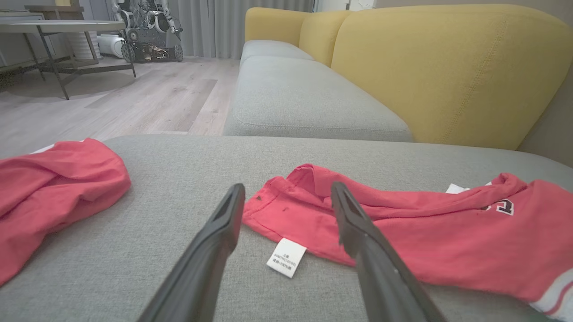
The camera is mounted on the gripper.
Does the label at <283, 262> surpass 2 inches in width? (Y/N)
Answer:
N
